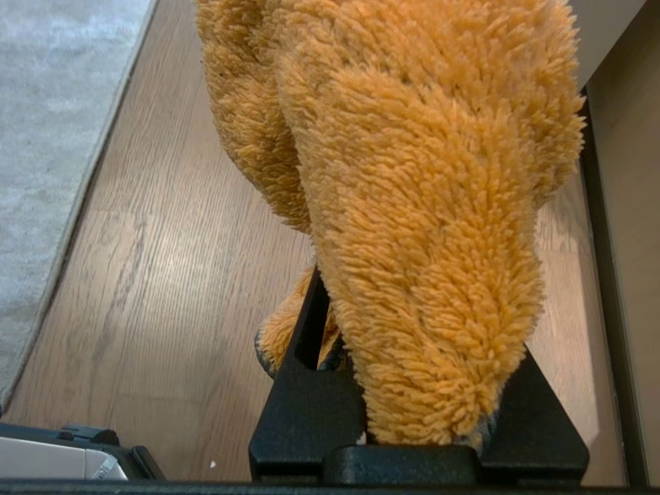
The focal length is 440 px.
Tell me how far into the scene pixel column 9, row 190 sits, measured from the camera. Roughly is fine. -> approximately 0.79 metres
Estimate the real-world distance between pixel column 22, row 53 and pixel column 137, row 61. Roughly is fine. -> approximately 0.22 metres
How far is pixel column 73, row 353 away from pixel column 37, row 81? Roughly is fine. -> approximately 0.55 metres
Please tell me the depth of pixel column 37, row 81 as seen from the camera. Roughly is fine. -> approximately 0.88 metres
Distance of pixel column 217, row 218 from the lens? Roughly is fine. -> approximately 0.78 metres
